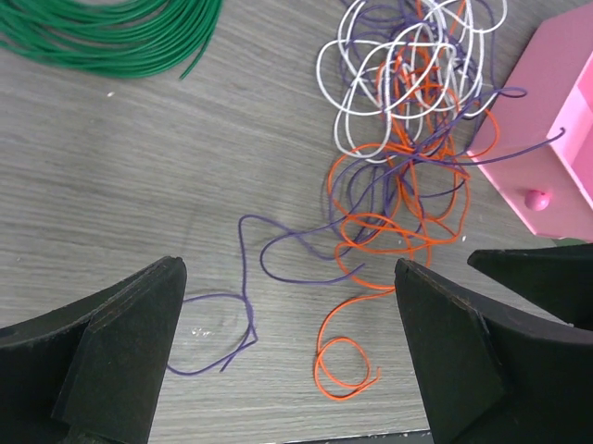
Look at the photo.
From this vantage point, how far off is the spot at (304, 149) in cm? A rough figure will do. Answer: 26 cm
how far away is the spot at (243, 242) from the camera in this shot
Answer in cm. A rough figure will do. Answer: 25 cm
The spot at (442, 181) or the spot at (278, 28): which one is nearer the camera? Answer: The spot at (278, 28)
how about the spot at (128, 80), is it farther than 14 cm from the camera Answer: Yes
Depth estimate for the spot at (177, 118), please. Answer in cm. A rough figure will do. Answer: 22 cm
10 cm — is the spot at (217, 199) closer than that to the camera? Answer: No
